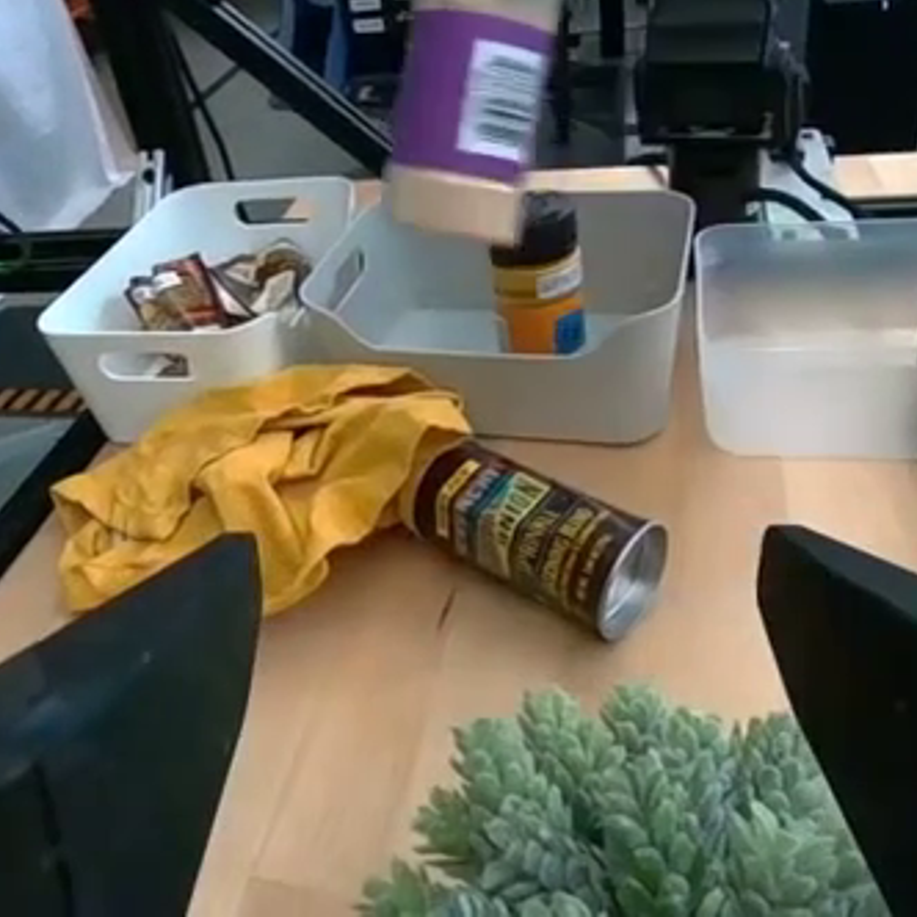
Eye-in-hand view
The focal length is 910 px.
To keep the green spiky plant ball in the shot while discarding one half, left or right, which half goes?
Left.
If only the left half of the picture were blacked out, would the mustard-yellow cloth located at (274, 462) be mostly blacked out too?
Yes.
